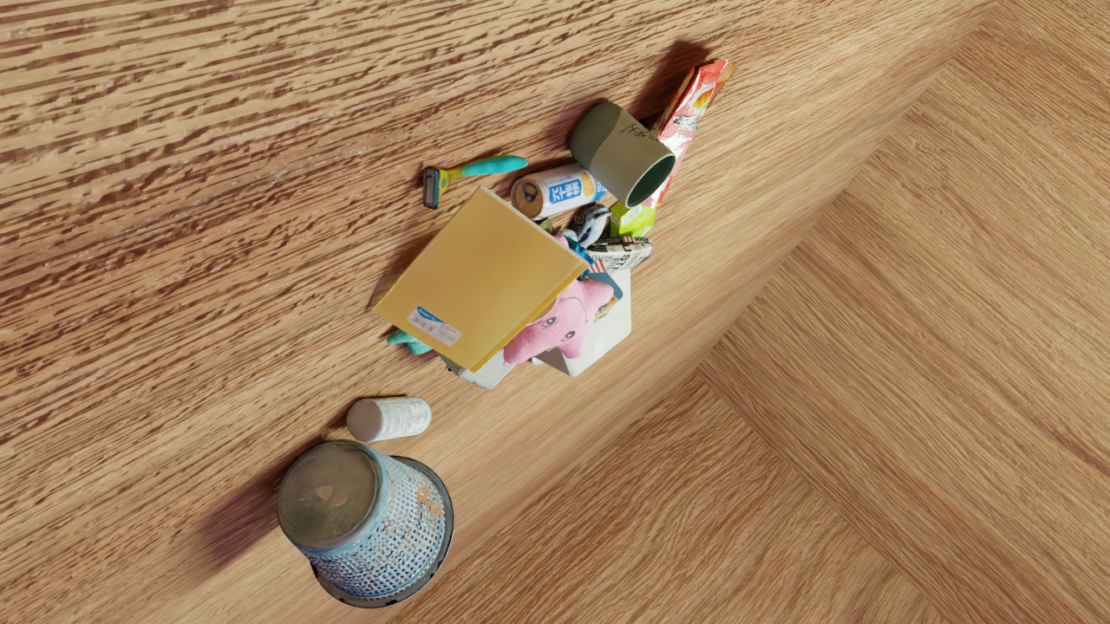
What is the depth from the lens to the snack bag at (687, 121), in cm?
104.5
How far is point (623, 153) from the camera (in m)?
1.111
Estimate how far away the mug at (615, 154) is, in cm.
94.1
